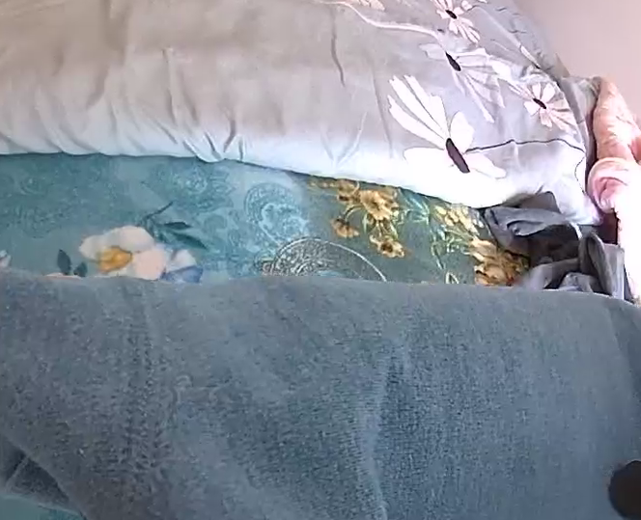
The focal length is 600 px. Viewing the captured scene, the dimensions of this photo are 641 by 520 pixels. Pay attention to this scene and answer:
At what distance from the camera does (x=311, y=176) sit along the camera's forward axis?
65.7cm

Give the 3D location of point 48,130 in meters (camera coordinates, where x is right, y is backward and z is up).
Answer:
(-0.242, -0.491, 0.131)

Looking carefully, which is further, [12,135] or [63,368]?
[12,135]

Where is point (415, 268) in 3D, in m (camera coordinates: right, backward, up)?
(0.106, -0.656, -0.008)

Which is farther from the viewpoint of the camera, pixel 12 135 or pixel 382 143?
pixel 382 143

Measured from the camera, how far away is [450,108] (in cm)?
77.8

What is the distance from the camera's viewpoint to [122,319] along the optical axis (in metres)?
0.091

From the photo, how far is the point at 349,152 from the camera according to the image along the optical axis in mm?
639

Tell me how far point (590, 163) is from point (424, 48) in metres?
0.367

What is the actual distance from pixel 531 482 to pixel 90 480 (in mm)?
97

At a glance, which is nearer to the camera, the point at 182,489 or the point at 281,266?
the point at 182,489

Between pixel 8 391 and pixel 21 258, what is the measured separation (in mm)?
400

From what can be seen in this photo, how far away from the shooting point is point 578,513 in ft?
0.420

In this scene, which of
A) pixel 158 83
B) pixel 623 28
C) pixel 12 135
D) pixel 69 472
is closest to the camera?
pixel 69 472

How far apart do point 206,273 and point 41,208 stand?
6.22 inches

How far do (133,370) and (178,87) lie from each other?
526mm

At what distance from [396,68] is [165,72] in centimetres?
33.3

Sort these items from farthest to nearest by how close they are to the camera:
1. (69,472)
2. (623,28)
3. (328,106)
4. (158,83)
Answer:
(623,28), (328,106), (158,83), (69,472)

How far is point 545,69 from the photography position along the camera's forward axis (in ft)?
4.290

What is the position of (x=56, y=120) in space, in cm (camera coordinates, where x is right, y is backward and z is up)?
(-23.5, -49.2, 14.0)

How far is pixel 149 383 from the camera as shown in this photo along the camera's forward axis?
84 millimetres

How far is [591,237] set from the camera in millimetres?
713

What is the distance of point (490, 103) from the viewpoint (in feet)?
2.855
